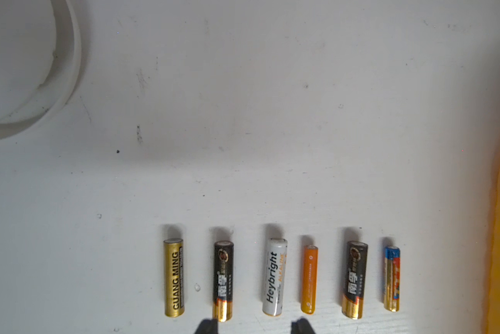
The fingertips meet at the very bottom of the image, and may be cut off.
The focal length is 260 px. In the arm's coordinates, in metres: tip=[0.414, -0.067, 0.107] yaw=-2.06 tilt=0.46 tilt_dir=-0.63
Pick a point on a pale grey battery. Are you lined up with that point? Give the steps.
Pale grey battery: pixel (276, 243)
Going straight down, the gripper lands at: (248, 255)
Offset right in the picture ≈ 0.019 m
Offset up in the picture ≈ 0.010 m
Picture right, in the arm's axes = (cos(yaw), sin(yaw)) = (cos(-2.06), sin(-2.06)) = (-0.470, -0.883)
Picture up, in the arm's axes = (-sin(yaw), cos(yaw)) = (0.883, -0.470)
Move = offset right × picture right + offset up × picture up = 0.019 × (-0.470, -0.883) + 0.010 × (0.883, -0.470) = (0.000, -0.021) m
Goal = tip + move = (0.414, -0.067) + (0.000, -0.021) = (0.414, -0.088) m
Length of the move = √(0.000² + (-0.021)²) = 0.021 m
Lined up (within 0.02 m)? 0.021 ≥ 0.02, so no
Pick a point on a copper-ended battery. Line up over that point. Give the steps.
Copper-ended battery: pixel (353, 292)
Going straight down, the gripper lands at: (248, 255)
Offset right in the picture ≈ 0.073 m
Offset up in the picture ≈ -0.022 m
Picture right, in the arm's axes = (cos(yaw), sin(yaw)) = (cos(-2.06), sin(-2.06)) = (-0.470, -0.883)
Picture up, in the arm's axes = (-sin(yaw), cos(yaw)) = (0.883, -0.470)
Move = offset right × picture right + offset up × picture up = 0.073 × (-0.470, -0.883) + (-0.022) × (0.883, -0.470) = (-0.054, -0.054) m
Goal = tip + move = (0.414, -0.067) + (-0.054, -0.054) = (0.360, -0.121) m
Length of the move = √((-0.054)² + (-0.054)²) = 0.076 m
Lined up already (within 0.02 m)? 0.076 ≥ 0.02, so no
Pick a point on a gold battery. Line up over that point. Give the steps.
Gold battery: pixel (173, 245)
Going straight down, the gripper lands at: (248, 255)
Offset right in the picture ≈ -0.050 m
Offset up in the picture ≈ 0.009 m
Picture right, in the arm's axes = (cos(yaw), sin(yaw)) = (cos(-2.06), sin(-2.06)) = (-0.470, -0.883)
Picture up, in the arm's axes = (-sin(yaw), cos(yaw)) = (0.883, -0.470)
Move = offset right × picture right + offset up × picture up = -0.050 × (-0.470, -0.883) + 0.009 × (0.883, -0.470) = (0.031, 0.040) m
Goal = tip + move = (0.414, -0.067) + (0.031, 0.040) = (0.445, -0.027) m
Length of the move = √(0.031² + 0.040²) = 0.051 m
Lined up already (within 0.02 m)? 0.051 ≥ 0.02, so no
